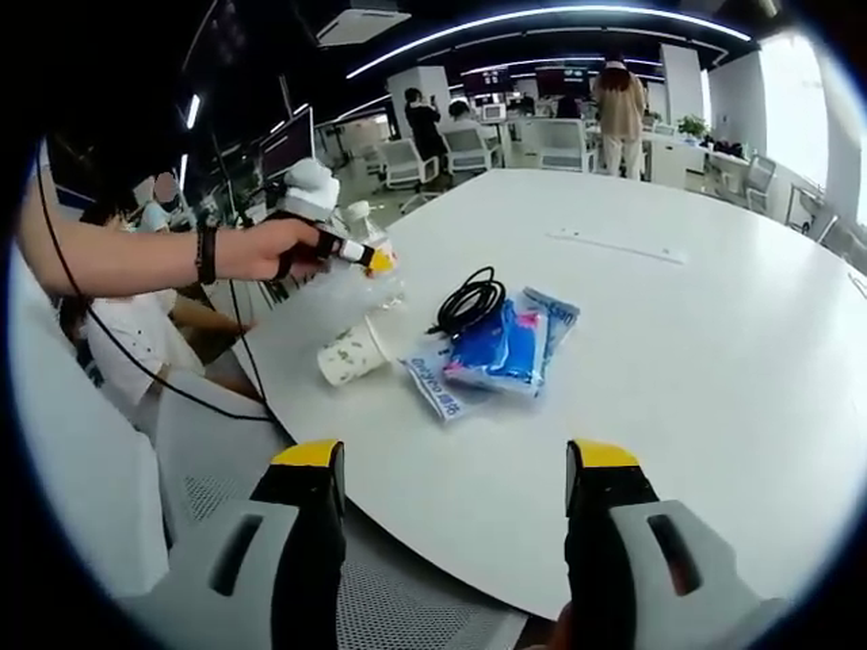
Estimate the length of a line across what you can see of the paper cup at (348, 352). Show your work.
Real size ~ 5.4 cm
Opposite edges: (339, 336), (361, 375)
Apparent size = sqrt((361 - 339)**2 + (375 - 336)**2) = 45 px
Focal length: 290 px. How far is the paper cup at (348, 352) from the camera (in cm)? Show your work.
Depth = focal length * real size / apparent size = 290 * 5.4 / 45 = 34.8 cm
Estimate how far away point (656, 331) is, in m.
0.305
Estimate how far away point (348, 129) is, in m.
4.436
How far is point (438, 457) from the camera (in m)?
0.255
